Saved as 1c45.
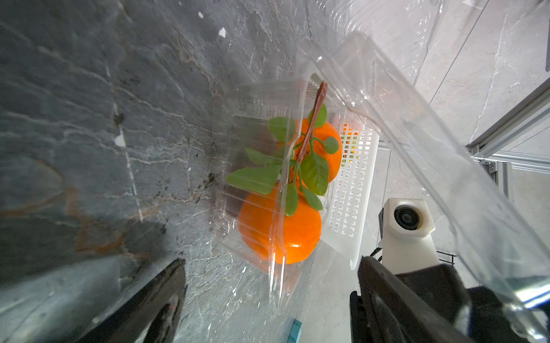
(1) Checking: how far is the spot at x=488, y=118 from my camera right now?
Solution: 489 mm.
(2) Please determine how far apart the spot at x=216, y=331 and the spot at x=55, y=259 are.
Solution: 141 mm.
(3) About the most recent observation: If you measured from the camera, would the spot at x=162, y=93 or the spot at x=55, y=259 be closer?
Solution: The spot at x=55, y=259.
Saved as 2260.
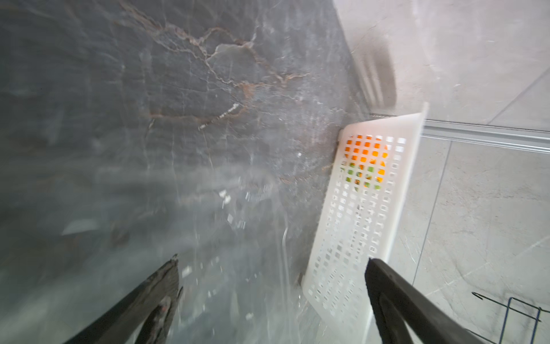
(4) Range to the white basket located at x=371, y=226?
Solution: 255 mm.
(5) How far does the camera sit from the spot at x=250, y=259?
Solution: 190 mm.
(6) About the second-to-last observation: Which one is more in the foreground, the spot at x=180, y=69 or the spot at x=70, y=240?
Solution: The spot at x=70, y=240.
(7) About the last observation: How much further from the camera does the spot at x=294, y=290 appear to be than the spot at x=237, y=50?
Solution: 190 mm.
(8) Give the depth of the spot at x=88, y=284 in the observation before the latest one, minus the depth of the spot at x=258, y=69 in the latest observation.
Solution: -70 mm.
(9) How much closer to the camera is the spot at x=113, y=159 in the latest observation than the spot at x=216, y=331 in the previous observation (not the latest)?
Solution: 73 mm.
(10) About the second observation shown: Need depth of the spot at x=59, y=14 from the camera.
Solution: 65 mm.
